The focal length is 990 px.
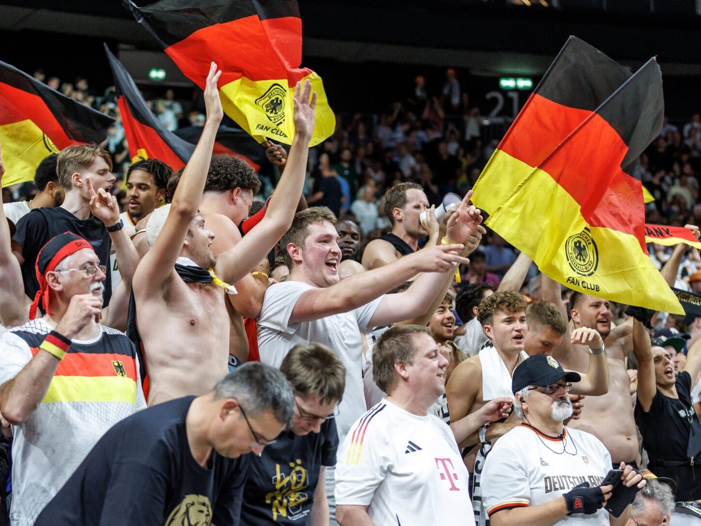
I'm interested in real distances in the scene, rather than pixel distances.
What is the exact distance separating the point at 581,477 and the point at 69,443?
2.59 metres

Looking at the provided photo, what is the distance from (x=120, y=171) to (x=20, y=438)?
1065 centimetres

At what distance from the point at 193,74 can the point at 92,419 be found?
3249 mm

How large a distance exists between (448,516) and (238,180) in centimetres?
212

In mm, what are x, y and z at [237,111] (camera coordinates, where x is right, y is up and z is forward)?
(-751, 1002, 6574)

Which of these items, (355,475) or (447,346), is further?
(447,346)

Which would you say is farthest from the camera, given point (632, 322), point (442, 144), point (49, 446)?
point (442, 144)

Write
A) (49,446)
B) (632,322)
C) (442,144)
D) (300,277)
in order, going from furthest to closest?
(442,144) > (632,322) > (300,277) > (49,446)

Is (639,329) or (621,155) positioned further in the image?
(639,329)

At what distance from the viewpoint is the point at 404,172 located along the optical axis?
1869cm

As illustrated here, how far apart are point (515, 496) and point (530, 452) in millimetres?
246

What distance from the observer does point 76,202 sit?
5.98 m

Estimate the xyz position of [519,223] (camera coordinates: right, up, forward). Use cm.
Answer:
(98, 23, 577)

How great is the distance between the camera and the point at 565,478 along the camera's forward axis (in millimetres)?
5084

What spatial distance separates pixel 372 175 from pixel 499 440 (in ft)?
40.2

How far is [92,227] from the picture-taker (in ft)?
19.6

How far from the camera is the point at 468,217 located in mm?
4933

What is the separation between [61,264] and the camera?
4505mm

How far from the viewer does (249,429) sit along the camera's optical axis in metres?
3.18

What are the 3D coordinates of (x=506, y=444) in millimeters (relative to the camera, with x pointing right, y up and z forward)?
(805, -938, 5122)

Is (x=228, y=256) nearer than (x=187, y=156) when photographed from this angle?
Yes

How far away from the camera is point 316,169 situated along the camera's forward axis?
15.9 m

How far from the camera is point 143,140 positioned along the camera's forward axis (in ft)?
25.9
